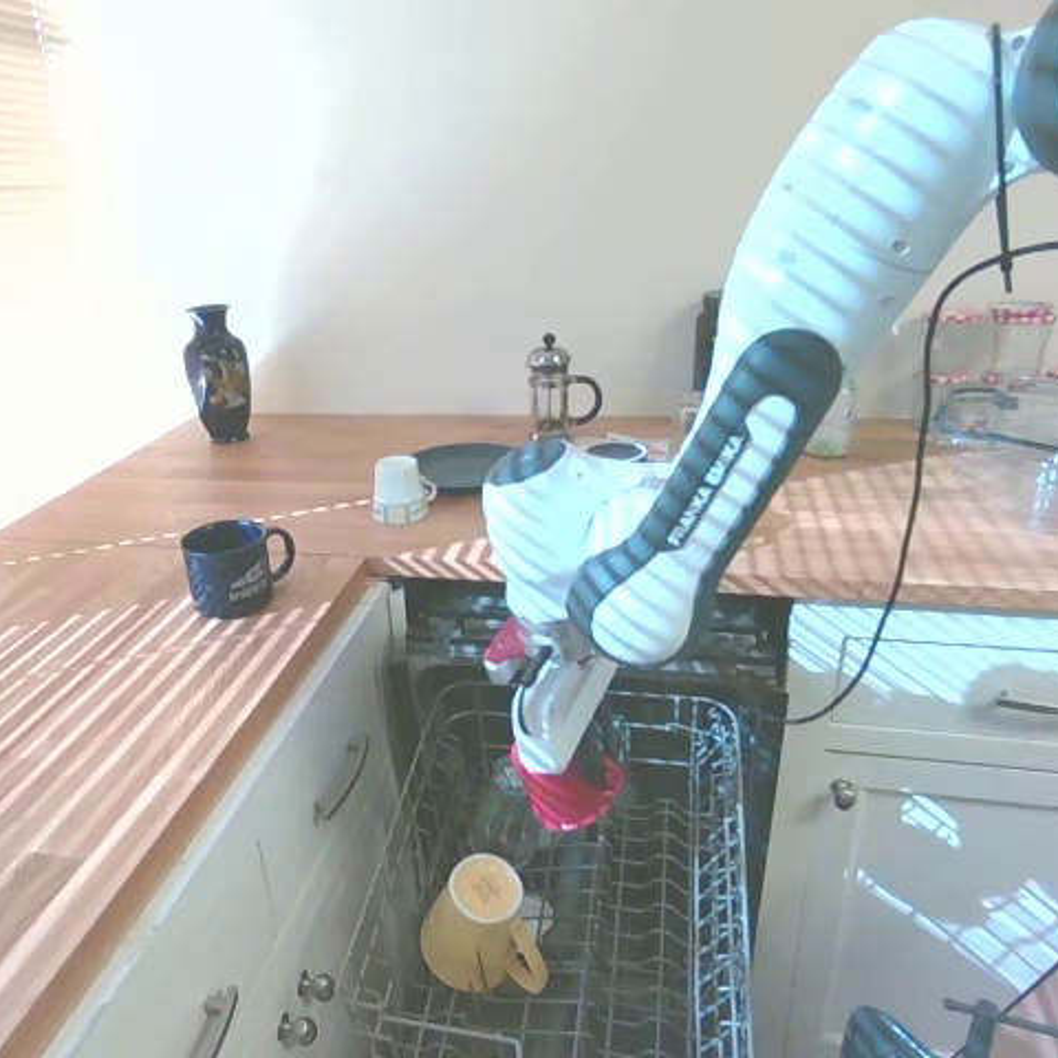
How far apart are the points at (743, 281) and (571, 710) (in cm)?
38.0
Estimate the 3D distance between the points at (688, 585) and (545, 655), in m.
0.186
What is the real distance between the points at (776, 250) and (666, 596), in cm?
22.5
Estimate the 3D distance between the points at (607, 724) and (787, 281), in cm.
46.0
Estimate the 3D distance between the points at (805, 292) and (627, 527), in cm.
19.1
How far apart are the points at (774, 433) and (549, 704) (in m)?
0.296
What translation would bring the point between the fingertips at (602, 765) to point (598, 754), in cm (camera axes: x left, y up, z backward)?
1.0, 1.8, 2.8
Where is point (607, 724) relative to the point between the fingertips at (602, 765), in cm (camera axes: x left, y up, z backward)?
0.1, 4.7, 2.6
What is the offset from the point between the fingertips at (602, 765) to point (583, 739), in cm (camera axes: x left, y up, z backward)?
2.6, 3.5, 3.6
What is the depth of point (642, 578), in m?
0.582
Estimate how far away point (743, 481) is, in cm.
54.3
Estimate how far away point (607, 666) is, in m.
0.807
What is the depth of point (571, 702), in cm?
75.0
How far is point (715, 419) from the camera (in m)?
0.536
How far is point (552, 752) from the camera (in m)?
0.725
